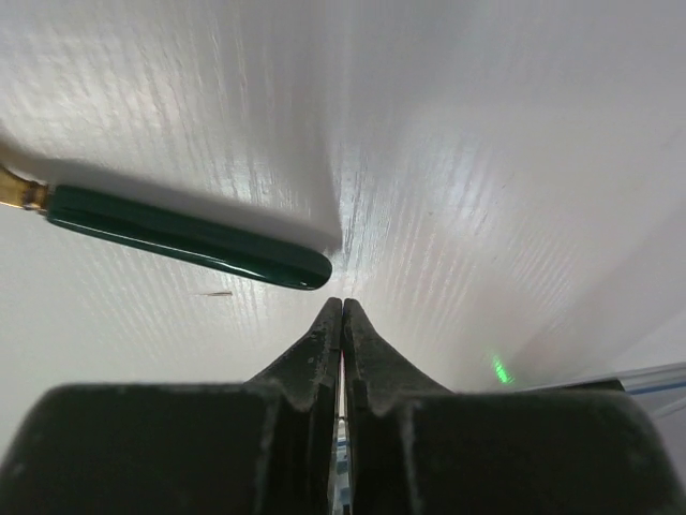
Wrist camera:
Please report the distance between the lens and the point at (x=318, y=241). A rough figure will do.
Maybe 5 inches.

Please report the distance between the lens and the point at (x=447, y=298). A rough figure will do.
Maybe 7 inches.

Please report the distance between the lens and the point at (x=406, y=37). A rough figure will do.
Maybe 3 inches.

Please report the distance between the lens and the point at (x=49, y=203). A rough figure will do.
Maybe 4 inches.

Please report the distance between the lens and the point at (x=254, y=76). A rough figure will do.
Maybe 4 inches.

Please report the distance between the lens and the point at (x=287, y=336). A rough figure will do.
Maybe 7 inches.

